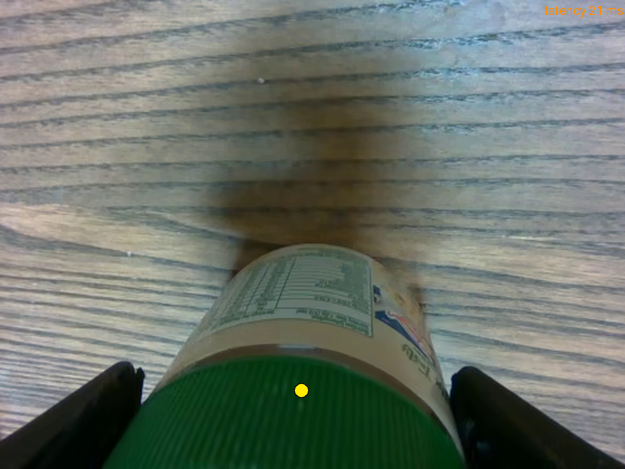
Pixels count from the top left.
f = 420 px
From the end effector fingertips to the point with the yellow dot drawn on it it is 3.1 cm.
